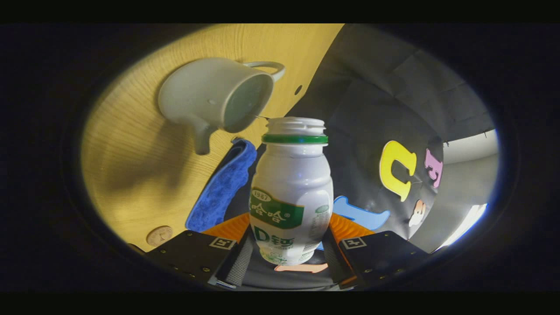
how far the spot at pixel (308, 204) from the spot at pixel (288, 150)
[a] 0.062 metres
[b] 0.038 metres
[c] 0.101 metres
b
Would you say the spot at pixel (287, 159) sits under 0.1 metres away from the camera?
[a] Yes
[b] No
a
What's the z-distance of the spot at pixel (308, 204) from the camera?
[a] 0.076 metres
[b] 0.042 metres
a
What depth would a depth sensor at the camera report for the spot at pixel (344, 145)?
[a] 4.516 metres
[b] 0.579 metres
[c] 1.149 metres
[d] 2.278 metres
b
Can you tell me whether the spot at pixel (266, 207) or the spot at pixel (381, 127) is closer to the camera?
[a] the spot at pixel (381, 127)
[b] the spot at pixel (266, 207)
b
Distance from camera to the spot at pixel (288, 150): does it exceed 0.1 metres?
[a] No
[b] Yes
a
